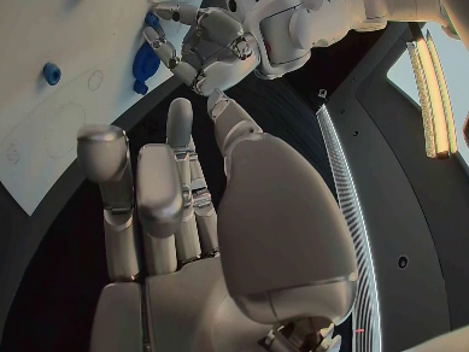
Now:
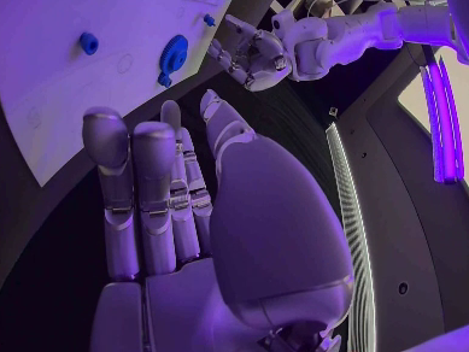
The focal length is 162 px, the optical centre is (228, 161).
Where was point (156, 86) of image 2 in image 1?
[132, 95]
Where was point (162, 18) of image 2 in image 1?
[128, 27]
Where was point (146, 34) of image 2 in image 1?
[113, 47]
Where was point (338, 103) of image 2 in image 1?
[327, 85]
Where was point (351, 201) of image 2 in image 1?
[345, 181]
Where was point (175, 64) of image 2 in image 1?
[149, 70]
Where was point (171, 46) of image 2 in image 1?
[142, 52]
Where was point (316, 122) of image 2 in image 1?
[306, 106]
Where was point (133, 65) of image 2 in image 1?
[104, 80]
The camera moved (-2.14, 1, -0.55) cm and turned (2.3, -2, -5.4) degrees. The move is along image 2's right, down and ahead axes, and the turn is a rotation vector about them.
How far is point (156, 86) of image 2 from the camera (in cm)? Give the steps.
Match in image 1: (132, 95)
Lens distortion: too large to triangulate
Estimated depth ≈ 27.3 cm
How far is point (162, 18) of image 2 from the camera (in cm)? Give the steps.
Match in image 1: (128, 27)
Lens distortion: too large to triangulate
Estimated depth ≈ 17.3 cm
